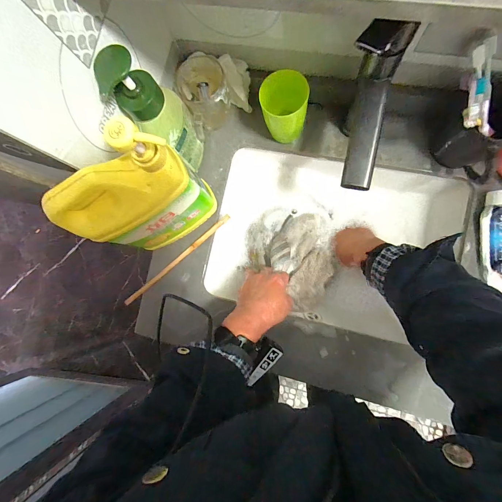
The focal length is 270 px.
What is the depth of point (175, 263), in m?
0.472
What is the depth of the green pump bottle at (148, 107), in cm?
38.3
